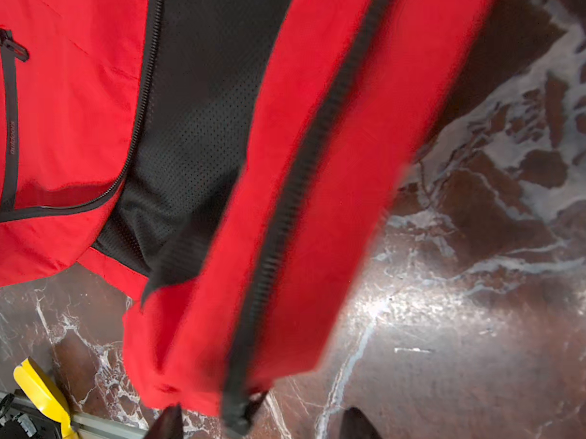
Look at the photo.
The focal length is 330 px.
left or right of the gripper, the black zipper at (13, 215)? left
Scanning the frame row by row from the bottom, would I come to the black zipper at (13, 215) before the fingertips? no
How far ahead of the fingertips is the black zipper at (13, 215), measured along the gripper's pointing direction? 16.7 centimeters
